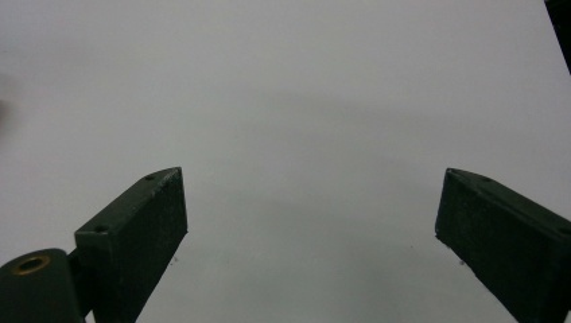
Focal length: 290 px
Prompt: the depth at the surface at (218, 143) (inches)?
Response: 6.1 inches.

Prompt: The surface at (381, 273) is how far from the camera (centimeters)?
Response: 12.1 centimeters.

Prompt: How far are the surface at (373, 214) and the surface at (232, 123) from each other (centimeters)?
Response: 8.9 centimeters.

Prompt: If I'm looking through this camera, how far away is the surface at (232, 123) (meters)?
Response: 0.163 meters.

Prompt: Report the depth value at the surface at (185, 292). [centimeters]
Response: 11.8 centimeters.

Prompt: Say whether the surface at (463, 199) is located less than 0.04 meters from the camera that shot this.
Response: No.

